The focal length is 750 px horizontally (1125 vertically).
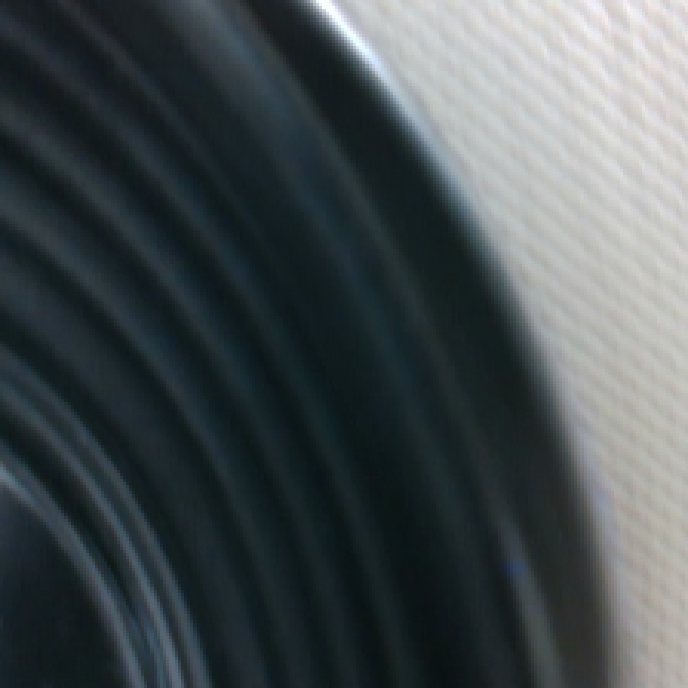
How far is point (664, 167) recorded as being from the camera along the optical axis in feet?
0.311

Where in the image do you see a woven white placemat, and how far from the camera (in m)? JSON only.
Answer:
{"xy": [585, 185], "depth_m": 0.094}

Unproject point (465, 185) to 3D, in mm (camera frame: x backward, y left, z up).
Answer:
(-92, -13, 13)

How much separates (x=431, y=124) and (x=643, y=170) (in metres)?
0.027

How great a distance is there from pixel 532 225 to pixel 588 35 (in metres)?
0.017

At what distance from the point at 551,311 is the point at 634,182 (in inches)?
0.58

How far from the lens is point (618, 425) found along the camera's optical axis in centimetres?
9.6

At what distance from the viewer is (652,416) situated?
0.097 metres

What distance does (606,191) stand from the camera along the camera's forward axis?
0.308 feet

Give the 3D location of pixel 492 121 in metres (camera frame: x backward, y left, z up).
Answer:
(-0.092, -0.017, 0.018)

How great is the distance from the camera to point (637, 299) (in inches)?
3.76

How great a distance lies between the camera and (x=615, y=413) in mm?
96

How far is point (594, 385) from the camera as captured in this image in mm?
95

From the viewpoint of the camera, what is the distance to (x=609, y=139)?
0.094 meters
